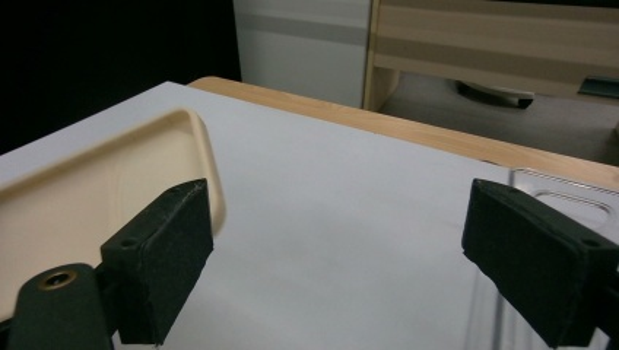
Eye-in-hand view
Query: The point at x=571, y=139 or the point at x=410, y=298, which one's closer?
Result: The point at x=410, y=298
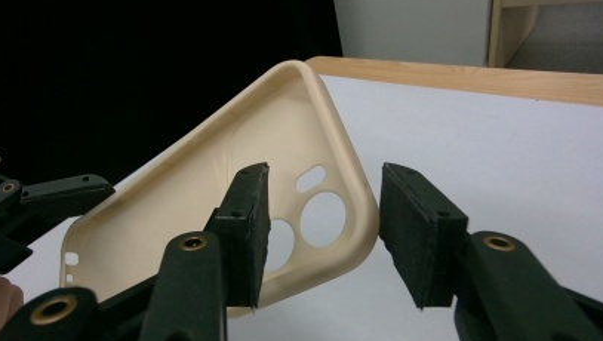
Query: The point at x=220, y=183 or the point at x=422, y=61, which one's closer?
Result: The point at x=220, y=183
